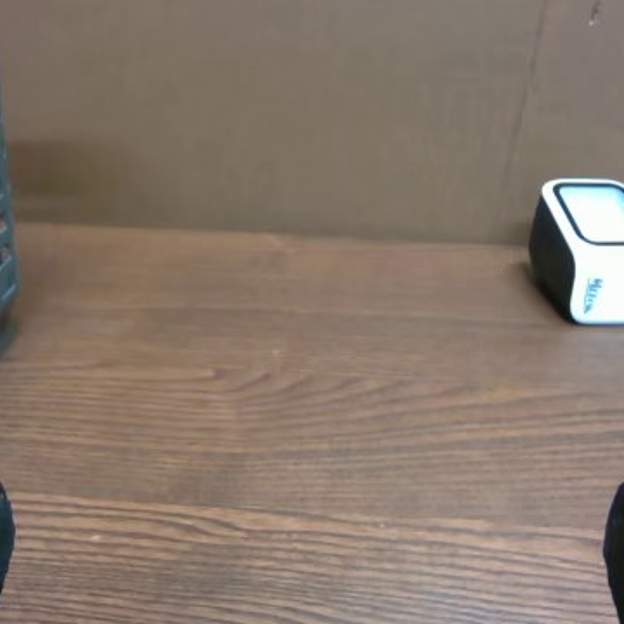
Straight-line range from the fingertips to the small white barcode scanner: 43.3cm.
